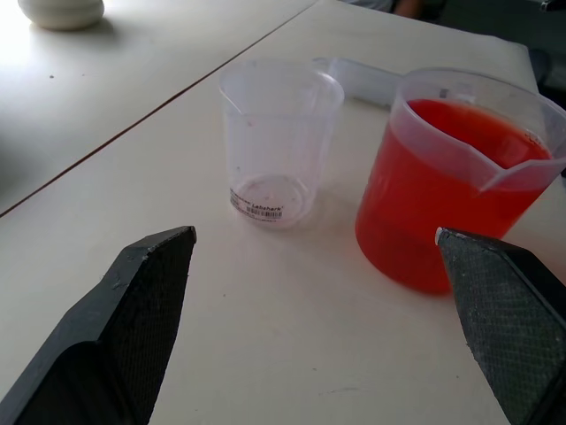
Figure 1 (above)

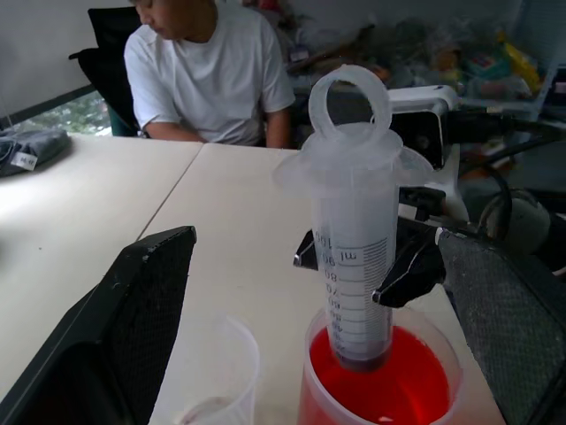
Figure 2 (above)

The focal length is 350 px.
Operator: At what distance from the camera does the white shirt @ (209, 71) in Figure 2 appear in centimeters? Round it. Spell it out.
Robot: Eighty-nine centimetres.
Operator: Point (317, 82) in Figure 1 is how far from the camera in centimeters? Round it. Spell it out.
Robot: Twenty-two centimetres.
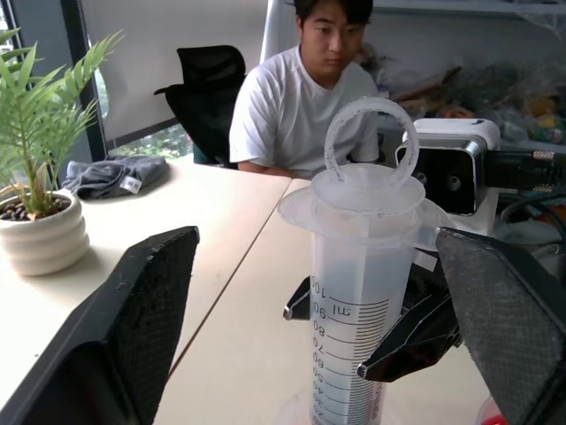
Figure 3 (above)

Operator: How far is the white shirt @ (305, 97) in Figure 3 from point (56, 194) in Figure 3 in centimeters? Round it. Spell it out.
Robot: Sixty-six centimetres.
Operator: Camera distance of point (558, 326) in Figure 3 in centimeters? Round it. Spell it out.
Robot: Six centimetres.
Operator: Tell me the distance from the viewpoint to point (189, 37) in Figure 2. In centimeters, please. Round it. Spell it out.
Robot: Eighty-four centimetres.
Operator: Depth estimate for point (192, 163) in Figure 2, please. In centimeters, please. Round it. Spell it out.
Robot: Sixty-two centimetres.
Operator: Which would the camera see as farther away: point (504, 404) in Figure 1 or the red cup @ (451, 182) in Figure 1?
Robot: The red cup @ (451, 182) in Figure 1.
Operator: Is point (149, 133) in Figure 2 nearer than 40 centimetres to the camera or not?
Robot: No.
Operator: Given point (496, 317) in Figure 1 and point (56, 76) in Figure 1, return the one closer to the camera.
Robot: Point (496, 317) in Figure 1.
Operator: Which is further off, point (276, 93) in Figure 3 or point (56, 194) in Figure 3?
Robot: Point (276, 93) in Figure 3.
